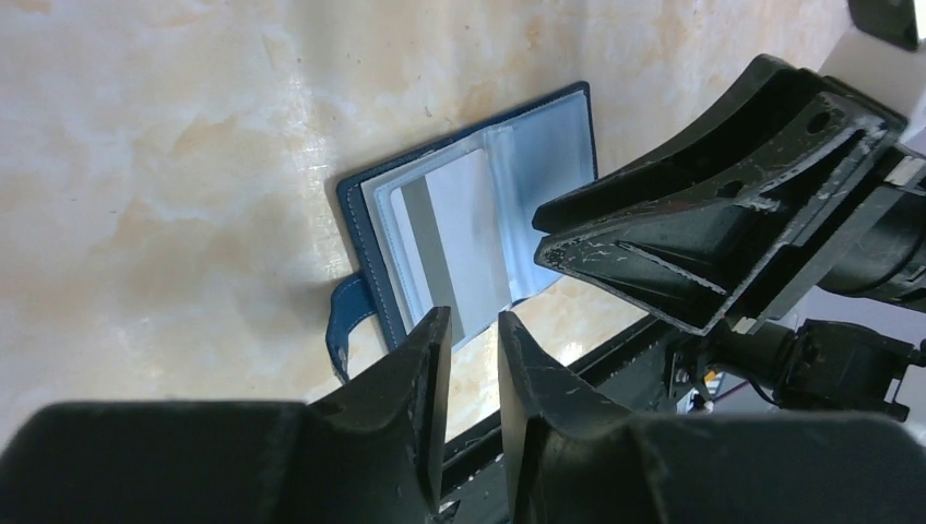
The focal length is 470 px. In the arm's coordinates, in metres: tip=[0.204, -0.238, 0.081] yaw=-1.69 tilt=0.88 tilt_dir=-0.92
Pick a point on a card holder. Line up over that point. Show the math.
Card holder: pixel (438, 207)
Spot straight below the gripper: (373, 276)
Offset right in the image ≈ 0.032 m
Offset up in the image ≈ 0.024 m
Image right, in the arm's axes = (cos(yaw), sin(yaw)) = (cos(-1.69), sin(-1.69)) = (-0.119, -0.993)
Image up, in the arm's axes = (-sin(yaw), cos(yaw)) = (0.993, -0.119)
Move = offset right * image right + offset up * image up = 0.032 * (-0.119, -0.993) + 0.024 * (0.993, -0.119) = (0.020, -0.035) m
Goal = tip + move = (0.204, -0.238) + (0.020, -0.035) = (0.224, -0.273) m
Length of the move = sqrt(0.020^2 + (-0.035)^2) = 0.040 m
Lined up already (within 0.02 m)? 0.040 >= 0.02, so no
